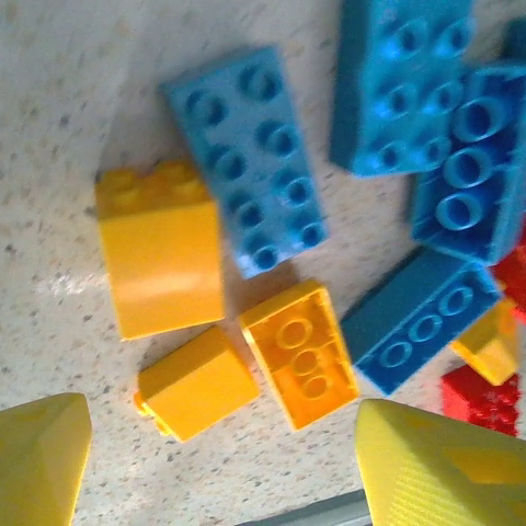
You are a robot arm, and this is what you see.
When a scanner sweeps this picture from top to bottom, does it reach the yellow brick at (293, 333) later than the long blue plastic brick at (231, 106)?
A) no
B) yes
B

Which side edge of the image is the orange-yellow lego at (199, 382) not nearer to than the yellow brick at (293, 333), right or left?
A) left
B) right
B

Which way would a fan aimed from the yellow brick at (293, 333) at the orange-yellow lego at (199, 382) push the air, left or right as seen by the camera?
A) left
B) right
A

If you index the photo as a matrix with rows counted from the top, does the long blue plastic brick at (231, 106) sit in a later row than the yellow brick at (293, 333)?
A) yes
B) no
B

